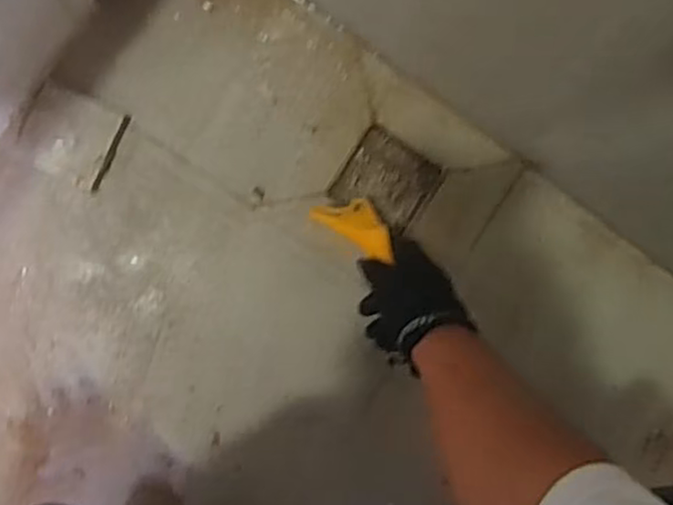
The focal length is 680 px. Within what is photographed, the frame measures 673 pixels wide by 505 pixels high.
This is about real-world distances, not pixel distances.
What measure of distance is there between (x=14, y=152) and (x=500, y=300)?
52.5 cm

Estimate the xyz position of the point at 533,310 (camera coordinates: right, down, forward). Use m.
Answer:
(0.219, 0.064, 0.759)

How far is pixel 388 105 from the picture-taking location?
0.740 meters

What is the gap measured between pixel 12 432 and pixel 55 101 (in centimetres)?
33.1

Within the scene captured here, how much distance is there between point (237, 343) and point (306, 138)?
0.752 feet

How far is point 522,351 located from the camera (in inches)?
29.75

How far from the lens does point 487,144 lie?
748 mm

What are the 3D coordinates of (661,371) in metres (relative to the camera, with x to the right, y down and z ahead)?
(0.366, 0.134, 0.770)

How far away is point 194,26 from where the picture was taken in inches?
27.77

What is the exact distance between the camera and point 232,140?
712mm

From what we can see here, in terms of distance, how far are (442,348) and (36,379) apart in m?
0.439

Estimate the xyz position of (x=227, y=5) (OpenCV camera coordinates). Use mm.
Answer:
(-112, -253, 701)

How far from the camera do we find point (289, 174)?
72.3cm

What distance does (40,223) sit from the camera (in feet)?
2.236

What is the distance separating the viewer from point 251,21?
701 millimetres

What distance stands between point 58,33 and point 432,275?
0.408m

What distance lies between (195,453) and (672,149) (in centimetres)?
52.9

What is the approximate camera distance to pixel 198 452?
710 millimetres
